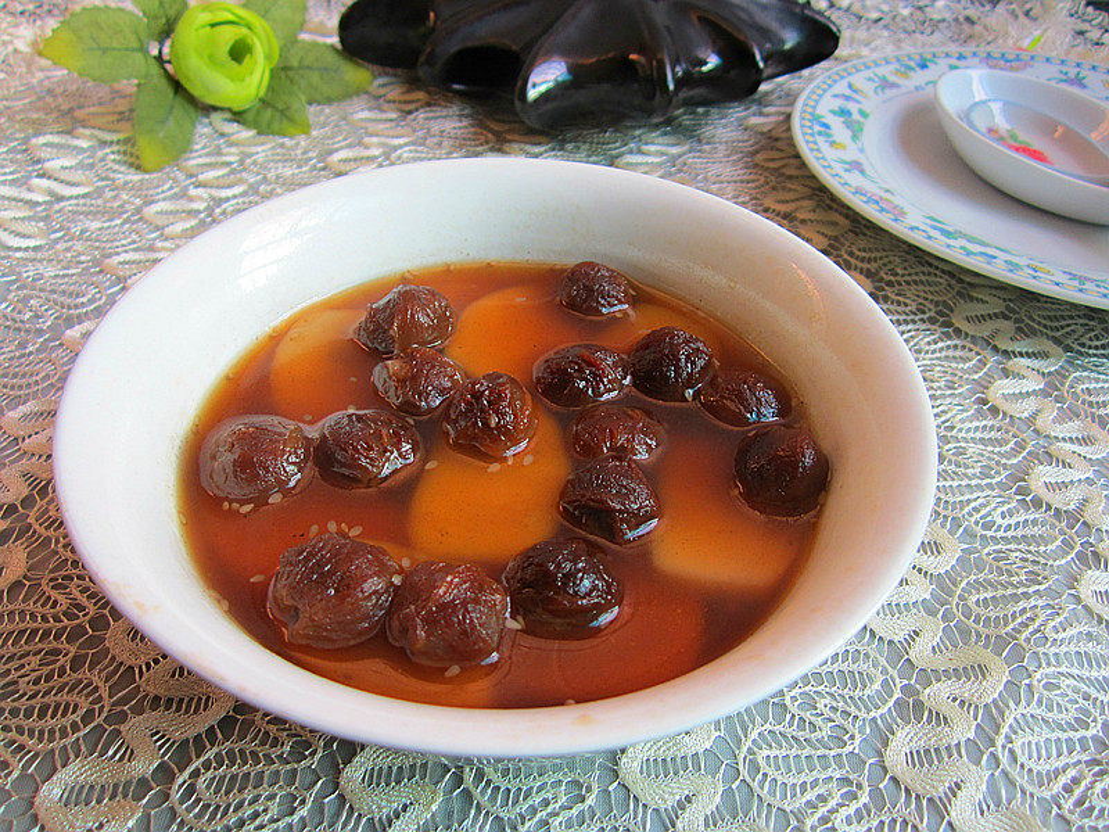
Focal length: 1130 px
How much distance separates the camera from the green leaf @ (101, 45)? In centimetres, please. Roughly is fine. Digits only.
44

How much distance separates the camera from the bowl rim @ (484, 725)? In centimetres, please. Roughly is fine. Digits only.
21

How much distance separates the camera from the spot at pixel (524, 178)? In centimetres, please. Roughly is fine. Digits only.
35

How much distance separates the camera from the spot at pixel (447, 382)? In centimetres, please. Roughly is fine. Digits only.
31

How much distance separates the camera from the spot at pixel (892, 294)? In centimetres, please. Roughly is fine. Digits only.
39

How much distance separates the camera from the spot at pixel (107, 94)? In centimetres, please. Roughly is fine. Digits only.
48

